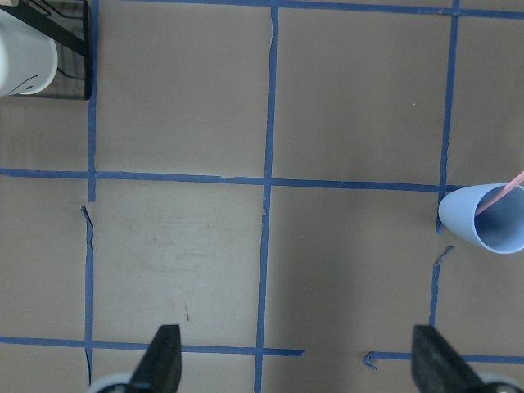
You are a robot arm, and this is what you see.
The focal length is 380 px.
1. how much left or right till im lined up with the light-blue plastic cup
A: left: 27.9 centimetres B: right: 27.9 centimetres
B
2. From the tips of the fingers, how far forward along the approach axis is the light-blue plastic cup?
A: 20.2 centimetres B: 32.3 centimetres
B
